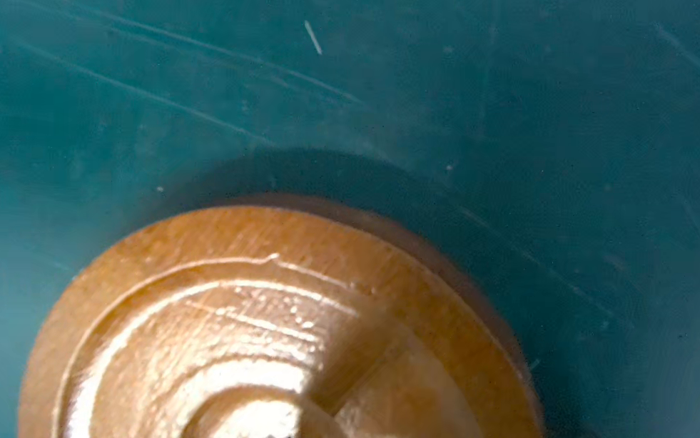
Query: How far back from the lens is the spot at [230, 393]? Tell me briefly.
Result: Looks like 0.098 m.
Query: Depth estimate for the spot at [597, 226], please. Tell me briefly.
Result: Estimated at 0.082 m.
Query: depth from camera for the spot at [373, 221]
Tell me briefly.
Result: The depth is 0.091 m.
